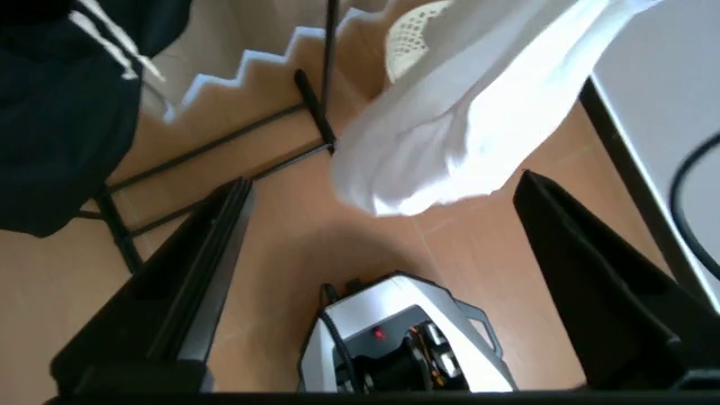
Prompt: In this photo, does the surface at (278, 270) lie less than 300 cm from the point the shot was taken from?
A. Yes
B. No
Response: A.

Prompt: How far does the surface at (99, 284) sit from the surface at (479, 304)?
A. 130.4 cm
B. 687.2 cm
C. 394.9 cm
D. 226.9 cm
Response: A.

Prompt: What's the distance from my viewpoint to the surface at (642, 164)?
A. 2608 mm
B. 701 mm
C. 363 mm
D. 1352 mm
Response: D.

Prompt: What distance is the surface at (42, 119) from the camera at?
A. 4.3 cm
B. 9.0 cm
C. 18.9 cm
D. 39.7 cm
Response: D.

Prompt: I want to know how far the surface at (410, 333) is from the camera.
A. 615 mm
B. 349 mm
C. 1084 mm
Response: C.

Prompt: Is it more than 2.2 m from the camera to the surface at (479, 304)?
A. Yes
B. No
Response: B.

